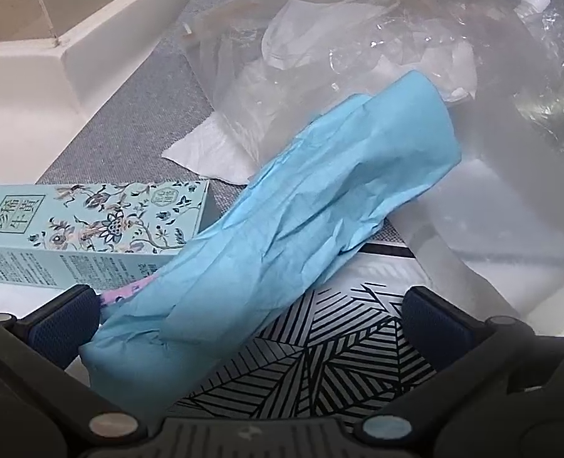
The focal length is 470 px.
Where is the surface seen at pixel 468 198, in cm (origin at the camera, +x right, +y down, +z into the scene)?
(7.7, -1.2, 18.6)

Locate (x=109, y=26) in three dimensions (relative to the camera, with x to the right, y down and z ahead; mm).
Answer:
(-126, -146, 307)

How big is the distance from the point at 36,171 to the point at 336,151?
22.0cm

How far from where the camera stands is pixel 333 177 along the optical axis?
0.14m

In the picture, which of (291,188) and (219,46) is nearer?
(291,188)

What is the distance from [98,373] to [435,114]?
127mm

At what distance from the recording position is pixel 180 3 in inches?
14.36

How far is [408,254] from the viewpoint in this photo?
17.8 cm

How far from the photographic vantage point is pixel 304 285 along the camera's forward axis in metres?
0.14

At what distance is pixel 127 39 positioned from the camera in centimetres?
32.5

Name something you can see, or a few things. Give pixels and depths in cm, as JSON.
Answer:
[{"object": "crumpled blue wrapper", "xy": [294, 210], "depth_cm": 13.4}, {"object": "translucent white bin", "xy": [534, 223], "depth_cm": 17.4}, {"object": "floral toothpaste box", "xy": [63, 229], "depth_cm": 17.5}]

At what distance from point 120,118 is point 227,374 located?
0.19 metres

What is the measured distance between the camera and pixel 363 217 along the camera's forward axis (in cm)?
14.6

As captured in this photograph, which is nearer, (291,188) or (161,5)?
(291,188)

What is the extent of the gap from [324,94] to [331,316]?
0.10 metres

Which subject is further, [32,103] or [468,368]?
[32,103]

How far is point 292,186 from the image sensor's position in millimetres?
137

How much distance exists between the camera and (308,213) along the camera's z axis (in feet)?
0.44
